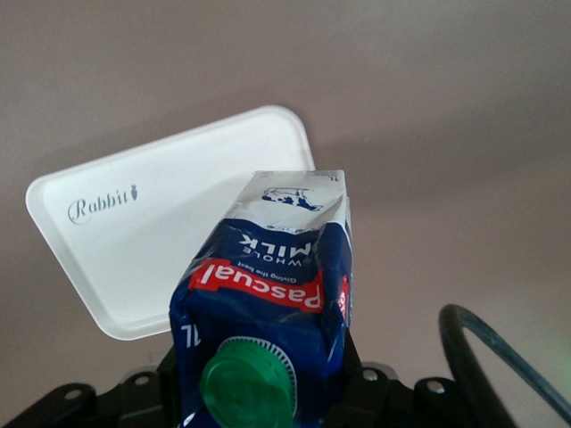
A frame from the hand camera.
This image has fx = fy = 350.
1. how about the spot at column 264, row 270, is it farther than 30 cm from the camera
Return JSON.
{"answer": false}
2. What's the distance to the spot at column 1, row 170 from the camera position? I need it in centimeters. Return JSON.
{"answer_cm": 35.7}
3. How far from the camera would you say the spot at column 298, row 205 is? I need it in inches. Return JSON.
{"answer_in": 7.9}
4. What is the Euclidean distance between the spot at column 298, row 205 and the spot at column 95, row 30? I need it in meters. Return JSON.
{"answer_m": 0.269}
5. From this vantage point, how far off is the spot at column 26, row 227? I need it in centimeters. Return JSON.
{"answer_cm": 38.0}
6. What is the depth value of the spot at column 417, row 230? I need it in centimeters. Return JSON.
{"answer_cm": 39.5}
